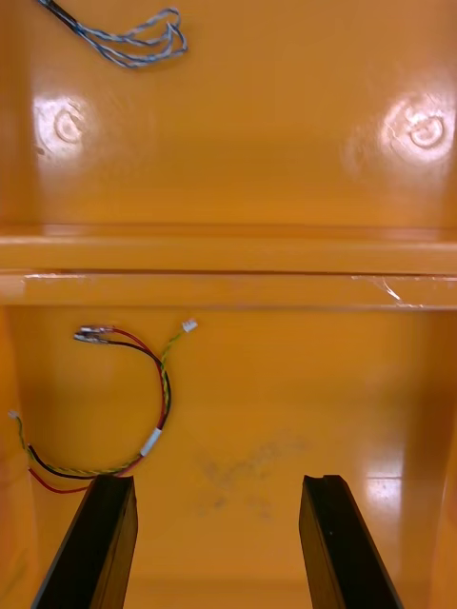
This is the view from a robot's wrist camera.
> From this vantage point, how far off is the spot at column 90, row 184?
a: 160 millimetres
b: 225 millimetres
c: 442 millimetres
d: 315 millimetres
b
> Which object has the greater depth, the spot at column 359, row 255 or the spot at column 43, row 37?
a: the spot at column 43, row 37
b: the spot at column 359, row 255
a
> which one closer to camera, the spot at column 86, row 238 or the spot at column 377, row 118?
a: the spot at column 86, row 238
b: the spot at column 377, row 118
a
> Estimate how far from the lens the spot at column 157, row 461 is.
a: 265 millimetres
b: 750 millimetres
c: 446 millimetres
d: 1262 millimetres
a
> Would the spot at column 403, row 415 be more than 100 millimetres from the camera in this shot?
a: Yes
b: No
a
